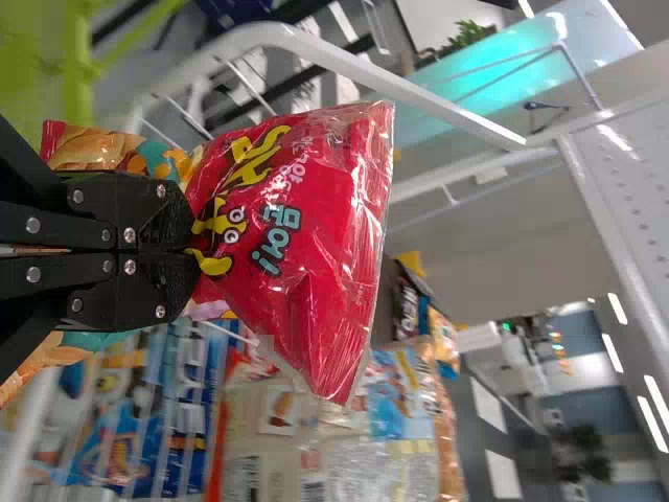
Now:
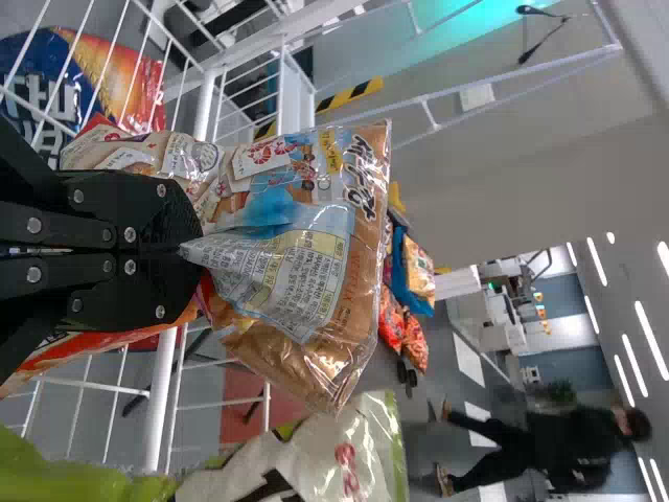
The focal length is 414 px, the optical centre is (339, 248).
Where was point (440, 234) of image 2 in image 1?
[459, 297]
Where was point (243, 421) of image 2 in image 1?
hidden
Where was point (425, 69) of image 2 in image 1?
[439, 144]
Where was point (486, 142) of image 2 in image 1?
[500, 215]
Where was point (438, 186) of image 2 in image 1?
[457, 256]
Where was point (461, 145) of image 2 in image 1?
[477, 218]
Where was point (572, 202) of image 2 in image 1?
[584, 266]
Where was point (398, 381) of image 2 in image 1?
hidden
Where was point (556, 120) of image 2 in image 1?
[565, 196]
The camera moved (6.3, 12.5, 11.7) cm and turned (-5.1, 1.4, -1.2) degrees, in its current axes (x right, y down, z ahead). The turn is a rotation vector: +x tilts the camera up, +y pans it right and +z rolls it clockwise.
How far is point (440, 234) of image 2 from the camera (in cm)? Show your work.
Match in image 1: (459, 297)
Lens distortion: small
Corrected for the turn = (459, 297) rotated by (5.1, -1.4, 1.2) degrees = (447, 262)
Shift in y = 262 − 234 = 28 px
Pixels from centre = 262 − 248 = 14 px
Depth = (focal length × move down − pixels from centre × move ahead) / shift = (414 × 12.5 − 14 × 11.7) / 28 = (5175 − 163.8) / 28 = 5011.2 / 28 = 179.0 cm
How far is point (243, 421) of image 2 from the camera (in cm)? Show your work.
Match in image 1: hidden, so can't triangulate
Estimated depth ≈ 170.8 cm
